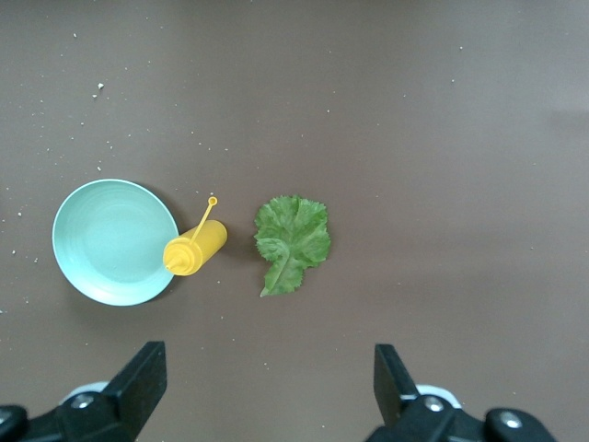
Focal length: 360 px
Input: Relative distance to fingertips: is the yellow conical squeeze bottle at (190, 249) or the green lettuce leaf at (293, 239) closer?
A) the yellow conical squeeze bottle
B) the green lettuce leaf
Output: A)
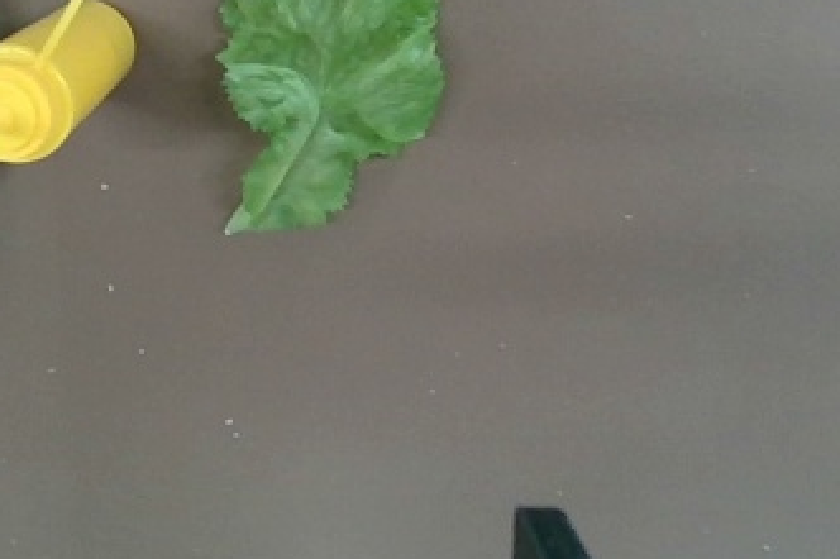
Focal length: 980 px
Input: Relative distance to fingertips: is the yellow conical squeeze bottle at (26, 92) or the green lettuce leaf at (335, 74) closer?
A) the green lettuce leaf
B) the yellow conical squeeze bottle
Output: B)
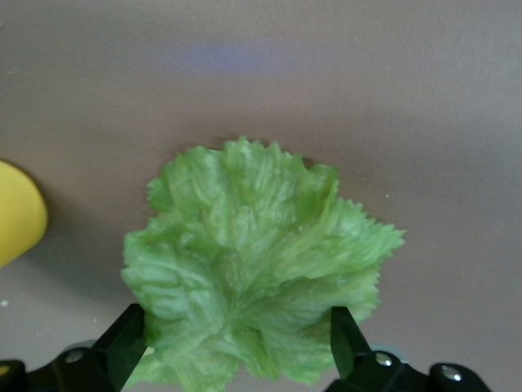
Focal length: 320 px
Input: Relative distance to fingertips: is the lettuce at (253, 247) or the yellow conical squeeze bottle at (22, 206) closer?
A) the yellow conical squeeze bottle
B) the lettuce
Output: B)
